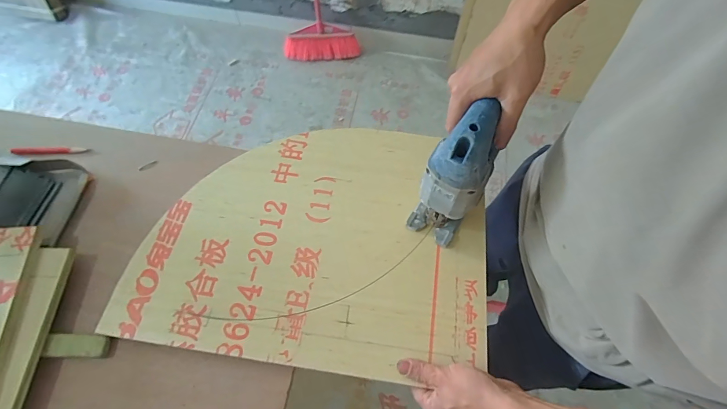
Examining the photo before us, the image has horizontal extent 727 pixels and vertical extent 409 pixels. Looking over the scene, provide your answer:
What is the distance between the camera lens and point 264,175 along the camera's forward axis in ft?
1.830

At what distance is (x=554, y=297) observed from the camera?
1.510 ft

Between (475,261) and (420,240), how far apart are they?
0.265ft

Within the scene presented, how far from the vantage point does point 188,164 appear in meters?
0.580

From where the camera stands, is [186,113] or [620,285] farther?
[186,113]

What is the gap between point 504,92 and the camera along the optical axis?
0.350 metres

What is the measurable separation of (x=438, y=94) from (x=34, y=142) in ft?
4.503

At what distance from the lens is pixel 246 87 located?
5.260 feet

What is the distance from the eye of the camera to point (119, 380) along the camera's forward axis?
0.452 metres

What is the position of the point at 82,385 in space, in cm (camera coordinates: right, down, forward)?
(-35.7, 23.0, 44.7)

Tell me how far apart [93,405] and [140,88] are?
1.535 m

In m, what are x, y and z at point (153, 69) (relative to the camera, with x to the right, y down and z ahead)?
(-0.963, -0.620, 1.615)

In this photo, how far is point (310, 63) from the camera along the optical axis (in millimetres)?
1650

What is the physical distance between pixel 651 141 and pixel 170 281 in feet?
1.789

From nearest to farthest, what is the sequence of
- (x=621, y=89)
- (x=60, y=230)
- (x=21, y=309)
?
1. (x=621, y=89)
2. (x=21, y=309)
3. (x=60, y=230)

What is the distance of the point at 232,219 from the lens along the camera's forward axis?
1.721ft

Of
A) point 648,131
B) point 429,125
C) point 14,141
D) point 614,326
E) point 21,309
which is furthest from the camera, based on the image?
point 429,125

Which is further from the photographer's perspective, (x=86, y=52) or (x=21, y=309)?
(x=86, y=52)

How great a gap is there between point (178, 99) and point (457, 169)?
1606mm

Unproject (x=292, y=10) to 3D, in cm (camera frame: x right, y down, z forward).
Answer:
(-33.1, -90.2, 163.5)

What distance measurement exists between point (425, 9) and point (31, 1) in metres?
1.811

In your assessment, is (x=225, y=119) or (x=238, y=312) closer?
(x=238, y=312)

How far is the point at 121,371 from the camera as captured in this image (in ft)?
1.495
